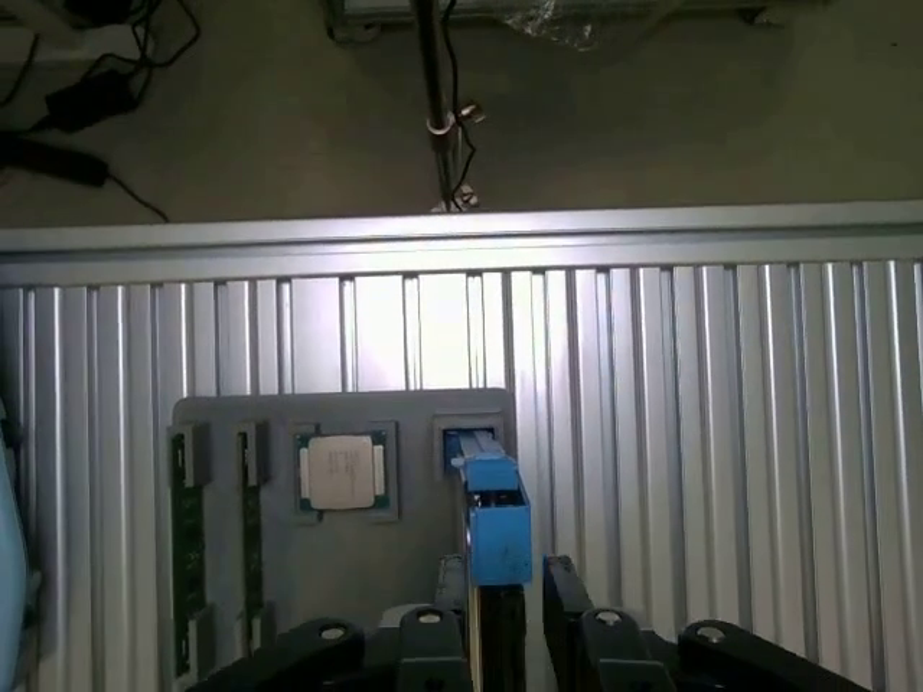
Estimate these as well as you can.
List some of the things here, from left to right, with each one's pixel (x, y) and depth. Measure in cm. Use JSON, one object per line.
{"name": "black power adapter", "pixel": [94, 98], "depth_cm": 117.7}
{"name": "gray plastic board", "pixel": [355, 567], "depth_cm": 33.3}
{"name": "metal pole", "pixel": [440, 126], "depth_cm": 51.7}
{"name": "light blue object", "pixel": [499, 509], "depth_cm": 18.5}

